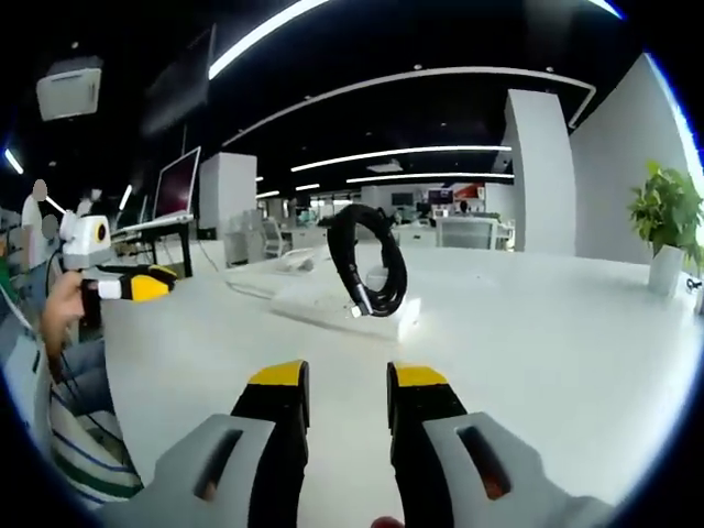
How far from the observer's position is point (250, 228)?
4.02 metres

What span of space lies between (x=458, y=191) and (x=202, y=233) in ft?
18.79

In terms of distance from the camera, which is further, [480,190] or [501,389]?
[480,190]

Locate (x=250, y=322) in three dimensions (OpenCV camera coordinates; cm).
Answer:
(-14.3, 8.5, 30.5)

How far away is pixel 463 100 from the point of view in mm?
2478

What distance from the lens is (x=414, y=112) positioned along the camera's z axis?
308.7cm

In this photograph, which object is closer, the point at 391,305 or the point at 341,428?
the point at 341,428

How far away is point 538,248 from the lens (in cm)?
218.5

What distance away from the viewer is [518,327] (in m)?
0.26

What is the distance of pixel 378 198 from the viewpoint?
5.27m

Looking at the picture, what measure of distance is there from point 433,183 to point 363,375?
18.143ft

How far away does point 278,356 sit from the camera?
0.22 m

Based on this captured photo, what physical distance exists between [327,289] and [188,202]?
583mm

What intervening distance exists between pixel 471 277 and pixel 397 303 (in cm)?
46.3

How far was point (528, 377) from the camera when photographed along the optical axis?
152 millimetres

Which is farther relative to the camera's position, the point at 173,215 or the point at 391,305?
the point at 173,215

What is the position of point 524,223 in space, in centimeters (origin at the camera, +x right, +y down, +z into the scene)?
(218.0, -49.7, 230.1)

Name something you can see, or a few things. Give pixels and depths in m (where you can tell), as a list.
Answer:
- black cable (369, 262)
- strip (325, 303): 0.321 m
- plant (669, 215)
